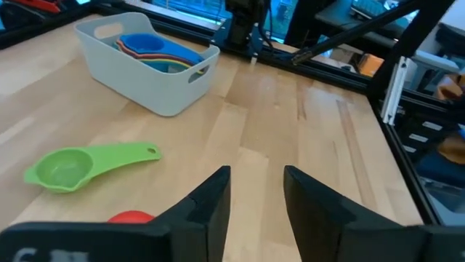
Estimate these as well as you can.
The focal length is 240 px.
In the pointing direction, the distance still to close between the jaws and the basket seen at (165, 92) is 23.1cm.
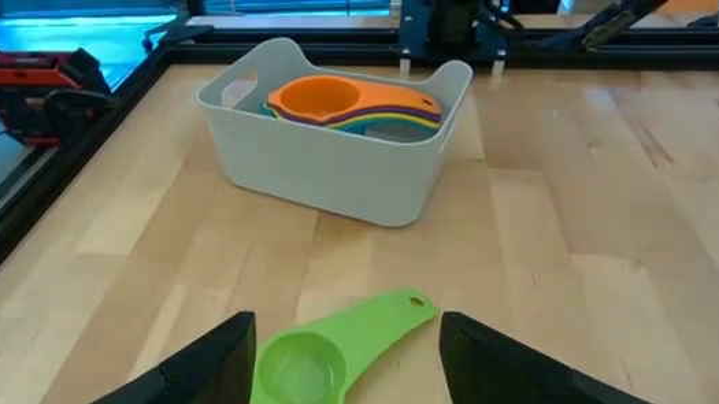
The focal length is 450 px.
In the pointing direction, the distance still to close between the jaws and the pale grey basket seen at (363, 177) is 21.9cm.
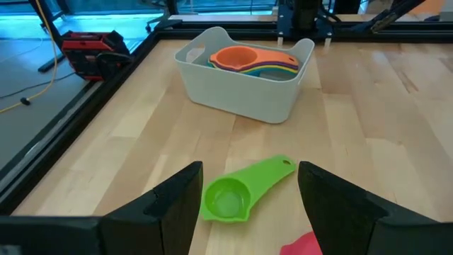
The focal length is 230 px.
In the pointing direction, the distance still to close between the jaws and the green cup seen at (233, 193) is 12.3cm.
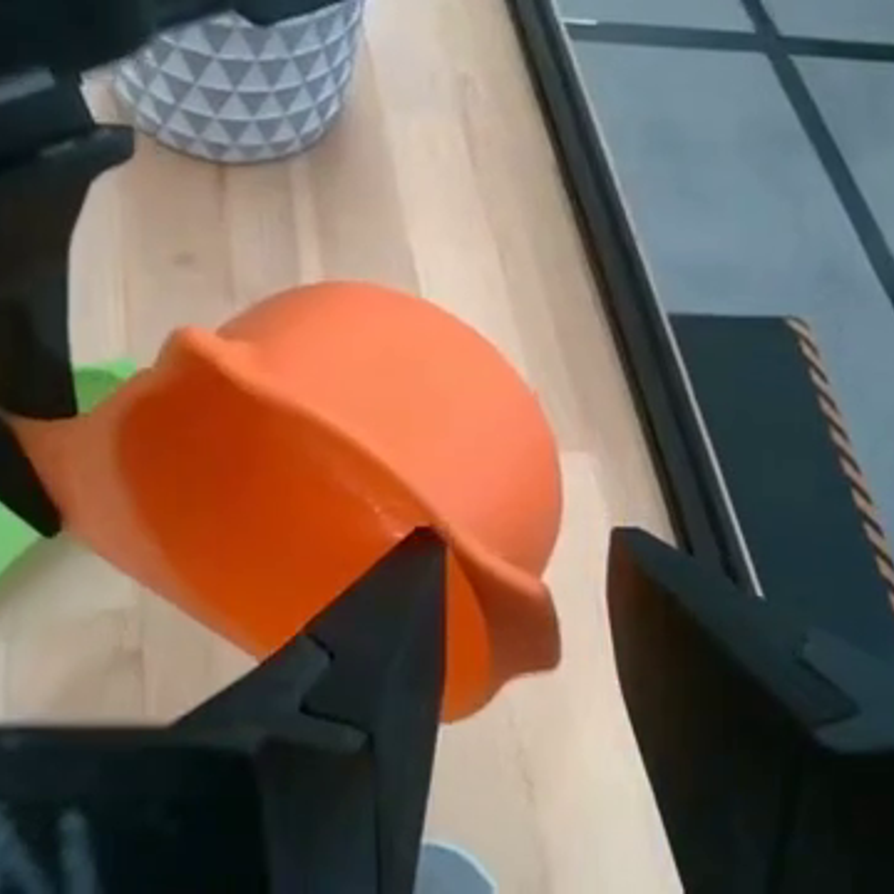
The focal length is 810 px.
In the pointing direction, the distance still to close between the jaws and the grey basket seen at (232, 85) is 30.3cm.
